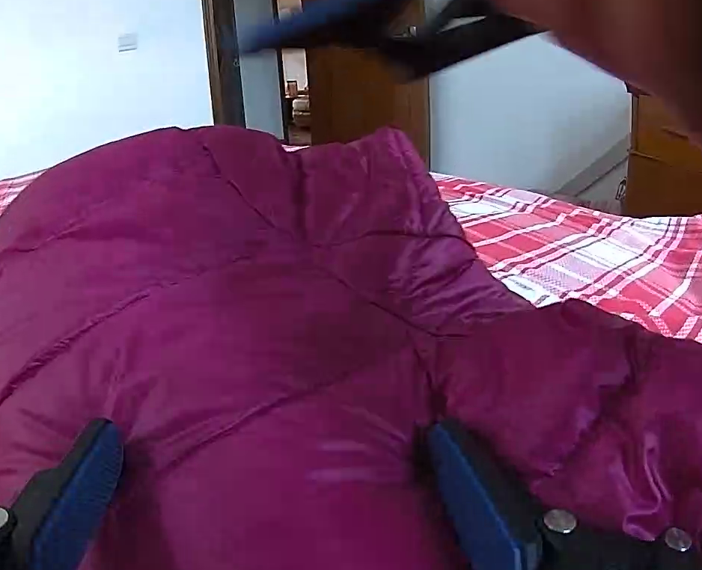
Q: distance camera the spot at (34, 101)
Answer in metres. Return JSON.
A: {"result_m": 1.46}
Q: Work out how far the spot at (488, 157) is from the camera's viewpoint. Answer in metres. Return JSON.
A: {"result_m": 2.00}
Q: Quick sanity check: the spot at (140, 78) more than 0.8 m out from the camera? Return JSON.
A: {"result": true}
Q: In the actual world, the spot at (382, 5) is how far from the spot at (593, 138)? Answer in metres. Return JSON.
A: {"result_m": 1.82}
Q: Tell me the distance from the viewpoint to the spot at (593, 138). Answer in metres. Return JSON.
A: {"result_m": 1.60}
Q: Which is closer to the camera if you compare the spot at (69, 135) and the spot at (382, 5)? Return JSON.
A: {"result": "spot at (382, 5)"}
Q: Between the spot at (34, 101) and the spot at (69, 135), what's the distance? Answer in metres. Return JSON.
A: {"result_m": 0.23}
